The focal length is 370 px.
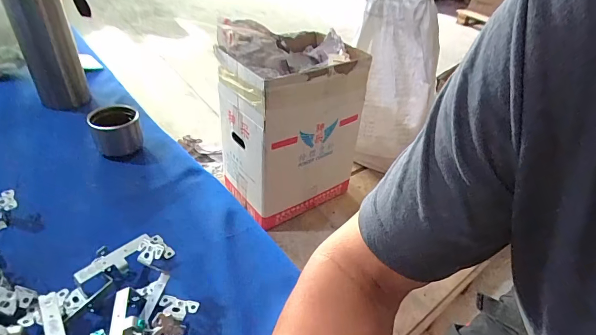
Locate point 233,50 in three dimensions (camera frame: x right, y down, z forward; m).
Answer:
(-0.198, -0.357, 1.123)

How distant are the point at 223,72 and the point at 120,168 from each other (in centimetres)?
66.0

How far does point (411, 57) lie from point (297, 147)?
23.51 inches

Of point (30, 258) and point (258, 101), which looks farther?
point (258, 101)

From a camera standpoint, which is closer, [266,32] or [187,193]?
[187,193]

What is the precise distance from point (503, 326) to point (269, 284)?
1.023 feet

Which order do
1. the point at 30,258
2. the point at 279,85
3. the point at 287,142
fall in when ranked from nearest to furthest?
the point at 30,258 → the point at 279,85 → the point at 287,142

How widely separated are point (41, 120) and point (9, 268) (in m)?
0.308

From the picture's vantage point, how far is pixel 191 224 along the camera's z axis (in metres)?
0.425

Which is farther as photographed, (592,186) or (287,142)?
(287,142)

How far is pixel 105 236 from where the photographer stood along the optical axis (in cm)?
38.9

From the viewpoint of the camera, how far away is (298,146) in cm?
108.1

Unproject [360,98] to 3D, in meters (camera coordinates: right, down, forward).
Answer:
(0.201, -0.223, 1.182)

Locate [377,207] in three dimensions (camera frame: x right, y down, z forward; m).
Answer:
(0.061, 0.030, 0.282)

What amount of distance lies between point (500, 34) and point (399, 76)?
1.246 meters

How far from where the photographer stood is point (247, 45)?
43.39 inches

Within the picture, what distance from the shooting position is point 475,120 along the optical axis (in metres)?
0.210

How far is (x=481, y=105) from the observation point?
0.206 metres

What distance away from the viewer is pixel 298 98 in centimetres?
98.0

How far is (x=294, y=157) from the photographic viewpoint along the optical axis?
3.643ft

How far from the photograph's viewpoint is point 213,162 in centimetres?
169.5

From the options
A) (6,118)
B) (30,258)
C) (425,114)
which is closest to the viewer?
(30,258)

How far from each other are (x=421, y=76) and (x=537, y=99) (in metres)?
1.257
